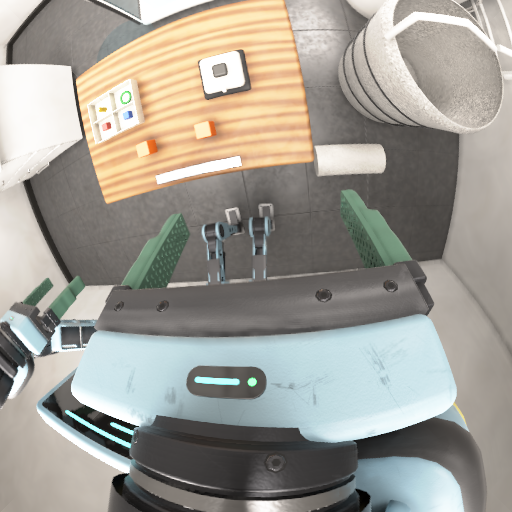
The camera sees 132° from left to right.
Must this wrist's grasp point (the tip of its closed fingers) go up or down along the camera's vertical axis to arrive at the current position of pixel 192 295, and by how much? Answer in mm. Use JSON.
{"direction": "down", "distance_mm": 43}

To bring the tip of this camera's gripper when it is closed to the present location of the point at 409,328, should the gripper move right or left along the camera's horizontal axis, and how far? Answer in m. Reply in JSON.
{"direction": "right", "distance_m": 0.035}

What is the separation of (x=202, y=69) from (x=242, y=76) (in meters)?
0.10

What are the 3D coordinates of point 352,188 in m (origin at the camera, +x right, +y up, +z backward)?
(0.623, 0.435, -1.294)

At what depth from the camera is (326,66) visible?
90.6 centimetres

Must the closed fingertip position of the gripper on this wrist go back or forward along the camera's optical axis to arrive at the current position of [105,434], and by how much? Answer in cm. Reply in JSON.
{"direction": "forward", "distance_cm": 2.6}

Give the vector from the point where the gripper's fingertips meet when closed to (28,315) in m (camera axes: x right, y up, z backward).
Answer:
(-0.291, -0.105, -0.017)

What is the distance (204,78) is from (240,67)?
8.9cm

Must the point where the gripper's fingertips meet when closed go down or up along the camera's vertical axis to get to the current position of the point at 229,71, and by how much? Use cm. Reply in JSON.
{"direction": "up", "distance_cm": 39.6}

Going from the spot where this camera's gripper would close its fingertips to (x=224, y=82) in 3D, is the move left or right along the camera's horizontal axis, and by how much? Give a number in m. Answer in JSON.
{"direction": "left", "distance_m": 0.076}

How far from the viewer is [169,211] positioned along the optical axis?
151.6 centimetres

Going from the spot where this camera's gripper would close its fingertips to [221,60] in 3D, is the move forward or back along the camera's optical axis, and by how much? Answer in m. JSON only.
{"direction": "forward", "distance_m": 0.221}

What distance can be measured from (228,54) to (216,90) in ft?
0.32

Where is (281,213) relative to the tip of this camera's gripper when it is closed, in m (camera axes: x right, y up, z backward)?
(0.166, 0.252, -1.296)

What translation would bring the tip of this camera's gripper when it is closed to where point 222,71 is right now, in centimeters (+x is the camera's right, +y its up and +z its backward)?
(-7.8, 38.6, -22.5)

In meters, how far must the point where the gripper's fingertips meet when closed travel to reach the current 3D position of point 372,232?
0.08

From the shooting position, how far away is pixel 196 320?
2.39 inches

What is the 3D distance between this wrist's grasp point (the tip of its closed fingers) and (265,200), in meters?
1.30

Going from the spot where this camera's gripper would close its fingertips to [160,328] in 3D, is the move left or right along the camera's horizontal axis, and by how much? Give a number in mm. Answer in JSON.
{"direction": "left", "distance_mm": 32}

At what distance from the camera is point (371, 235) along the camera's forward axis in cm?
9.5
